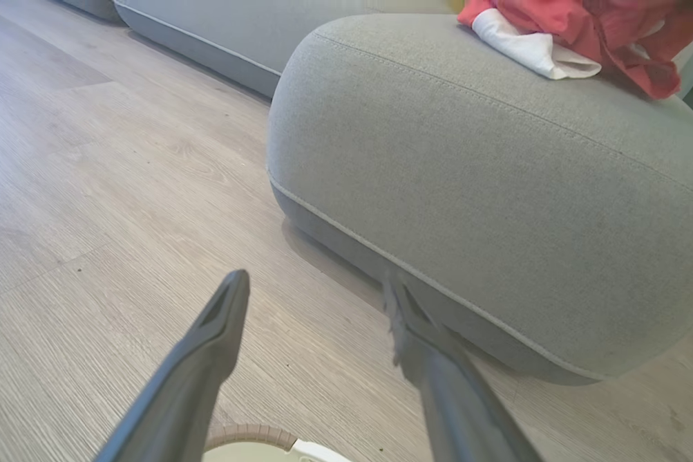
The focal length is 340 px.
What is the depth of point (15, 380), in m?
0.37
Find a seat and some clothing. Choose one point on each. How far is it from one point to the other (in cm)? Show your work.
Seat: pixel (508, 193), depth ≈ 34.8 cm
Clothing: pixel (584, 32), depth ≈ 35.9 cm
Gap in the image plane ≈ 20.7 cm
Depth gap = 35.9 − 34.8 = 1.1 cm
Distance = √(gap in the image plane² + depth gap²) = √(20.7² + 1.1²) = 20.7 cm
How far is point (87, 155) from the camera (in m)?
0.70
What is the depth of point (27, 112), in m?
0.78
